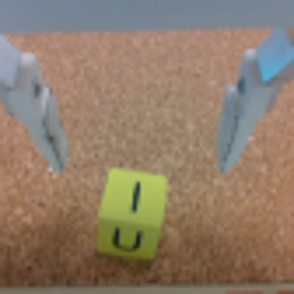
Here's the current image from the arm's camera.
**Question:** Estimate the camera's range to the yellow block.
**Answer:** Around 189mm.

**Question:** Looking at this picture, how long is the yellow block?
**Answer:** Around 44mm.

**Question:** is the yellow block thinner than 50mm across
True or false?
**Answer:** True.

